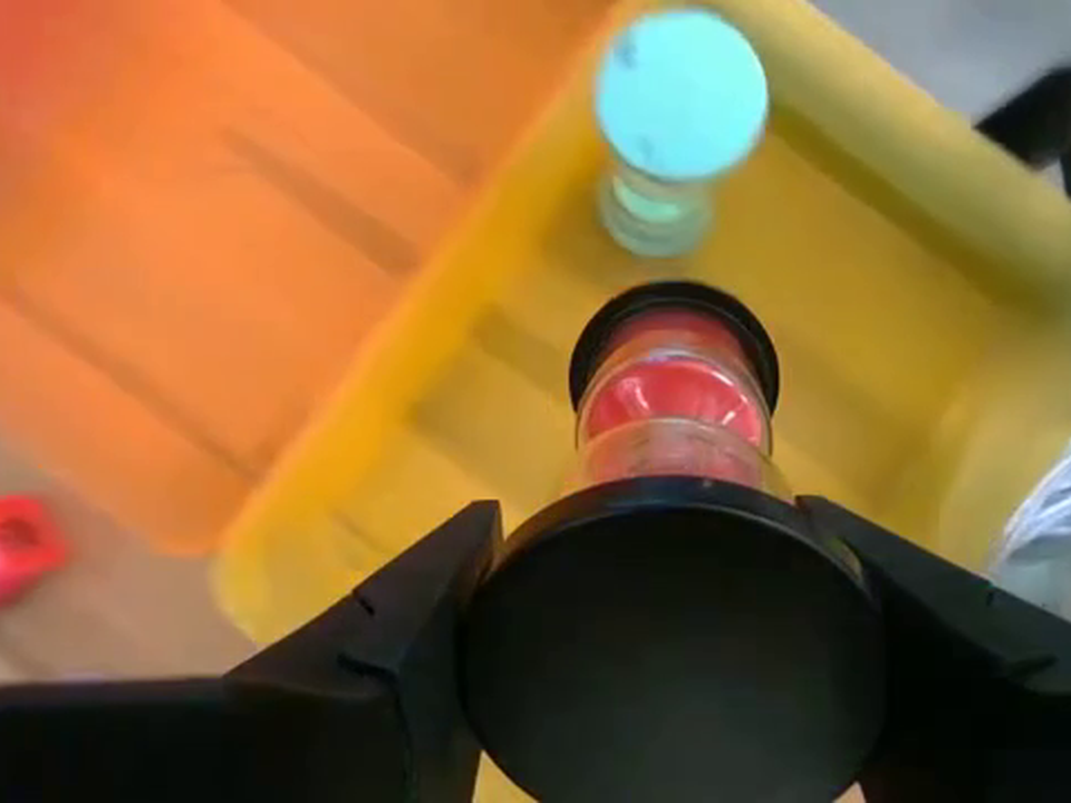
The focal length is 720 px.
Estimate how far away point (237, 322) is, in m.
0.285
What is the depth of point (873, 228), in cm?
28.1
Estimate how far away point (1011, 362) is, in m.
0.273
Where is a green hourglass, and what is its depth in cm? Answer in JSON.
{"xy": [679, 112], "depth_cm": 18.3}
